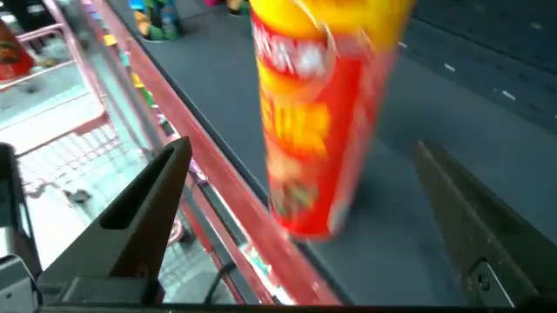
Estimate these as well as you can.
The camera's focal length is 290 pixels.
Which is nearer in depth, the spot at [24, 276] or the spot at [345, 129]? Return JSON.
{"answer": "spot at [345, 129]"}
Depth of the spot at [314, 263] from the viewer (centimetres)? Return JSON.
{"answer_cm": 21.7}
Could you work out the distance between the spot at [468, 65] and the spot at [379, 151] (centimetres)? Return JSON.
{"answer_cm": 17.5}
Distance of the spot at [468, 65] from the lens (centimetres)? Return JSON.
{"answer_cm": 34.4}
